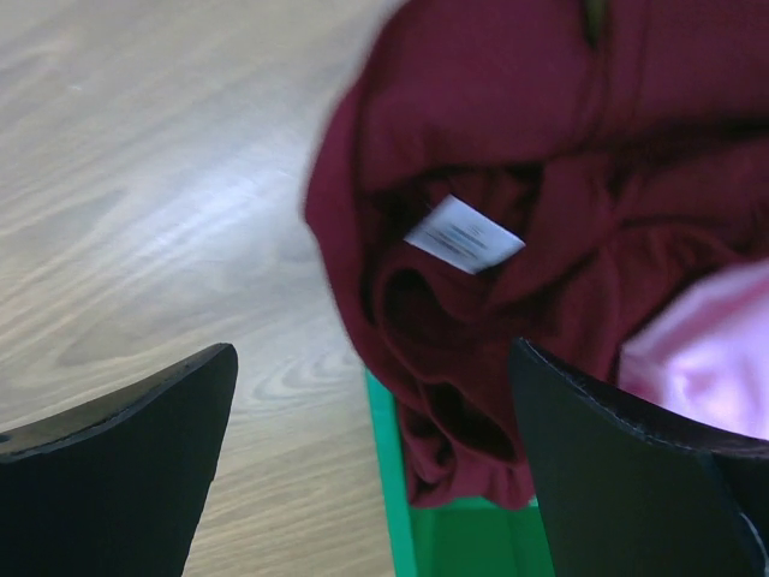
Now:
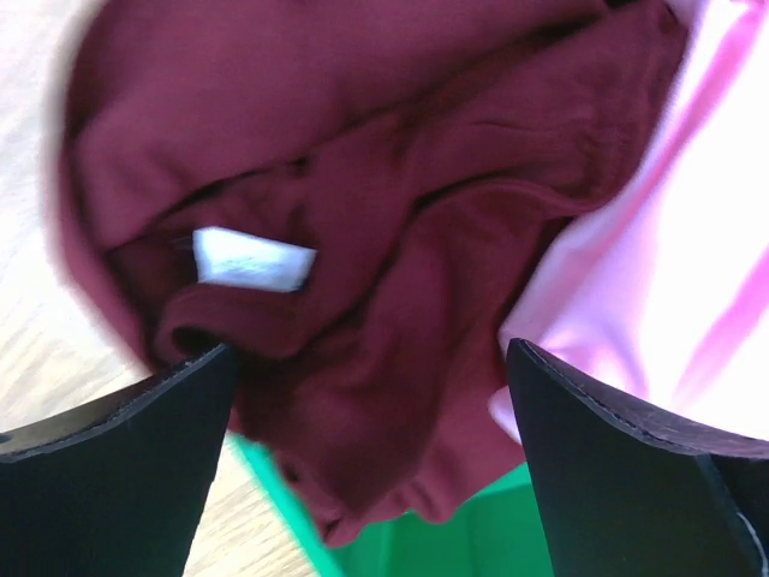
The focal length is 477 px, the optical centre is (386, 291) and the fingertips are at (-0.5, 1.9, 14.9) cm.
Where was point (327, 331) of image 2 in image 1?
[505, 309]
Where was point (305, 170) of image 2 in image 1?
[537, 176]
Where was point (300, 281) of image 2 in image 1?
[497, 263]
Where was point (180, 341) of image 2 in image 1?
[392, 284]
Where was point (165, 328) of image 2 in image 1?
[383, 270]
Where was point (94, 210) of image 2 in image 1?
[364, 161]
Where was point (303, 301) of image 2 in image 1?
[496, 280]
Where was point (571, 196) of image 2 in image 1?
[735, 251]
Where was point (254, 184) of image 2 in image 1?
[493, 175]
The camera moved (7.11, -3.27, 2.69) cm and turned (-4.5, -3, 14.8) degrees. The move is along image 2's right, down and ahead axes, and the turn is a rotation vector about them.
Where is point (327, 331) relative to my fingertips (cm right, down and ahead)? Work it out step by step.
In image 1: (505, 309)
Lens distortion: small
Without the rotation = (505, 309) rotated by (4.5, 3, -14.8) degrees = (528, 237)
Shift in x = 528 − 327 = 201 px
Pixels from centre = 528 − 386 = 142 px
Depth = (focal length × move right − pixels from centre × move ahead) / shift = (477 × 7.11 − 142 × 2.69) / 201 = (3391.47 − 381.98) / 201 = 3009.49 / 201 = 15.0 cm
Right of the camera = (x − centre x) × depth / focal length = (327 − 386) × 15.0 / 477 = -1.9 cm
Down from the camera = (y − centre y) × depth / focal length = (331 − 291) × 15.0 / 477 = 1.3 cm
From the fingertips = (right, down, depth) − fingertips = (-1.9, 1.3, 15.0) − (-0.5, 1.9, 14.9) = (-1.4, -0.6, 0.1) cm
If I closed now, would that point be between the fingertips? maybe
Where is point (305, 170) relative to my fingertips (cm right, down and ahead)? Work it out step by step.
In image 1: (537, 176)
Lens distortion: small
Without the rotation = (537, 176) rotated by (4.5, 3, -14.8) degrees = (528, 94)
Shift in x = 528 − 305 = 223 px
Pixels from centre = 528 − 386 = 142 px
Depth = (focal length × move right − pixels from centre × move ahead) / shift = (477 × 7.11 − 142 × 2.69) / 223 = (3391.47 − 381.98) / 223 = 3009.49 / 223 = 13.5 cm
Right of the camera = (x − centre x) × depth / focal length = (305 − 386) × 13.5 / 477 = -2.3 cm
Down from the camera = (y − centre y) × depth / focal length = (170 − 291) × 13.5 / 477 = -3.4 cm
From the fingertips = (right, down, depth) − fingertips = (-2.3, -3.4, 13.5) − (-0.5, 1.9, 14.9) = (-1.8, -5.3, -1.4) cm
If I closed now, would that point be between the fingertips? no
